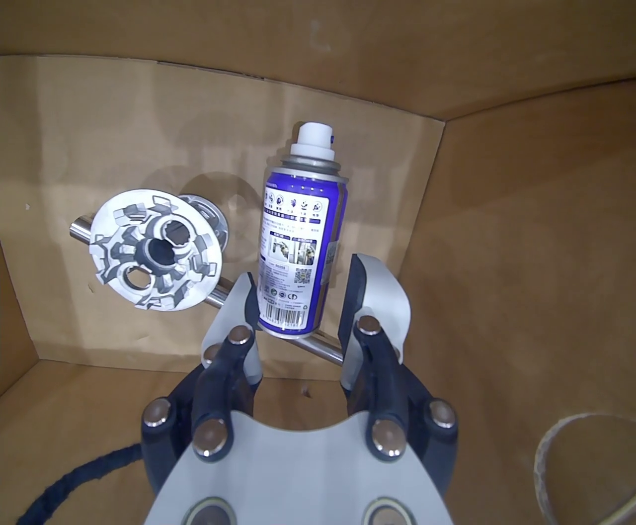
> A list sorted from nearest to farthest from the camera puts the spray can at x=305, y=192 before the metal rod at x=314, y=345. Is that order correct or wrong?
Correct.
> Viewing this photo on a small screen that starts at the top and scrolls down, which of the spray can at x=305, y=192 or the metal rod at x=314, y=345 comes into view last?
The metal rod.
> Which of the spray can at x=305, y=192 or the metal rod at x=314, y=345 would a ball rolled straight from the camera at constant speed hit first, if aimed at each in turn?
The spray can.
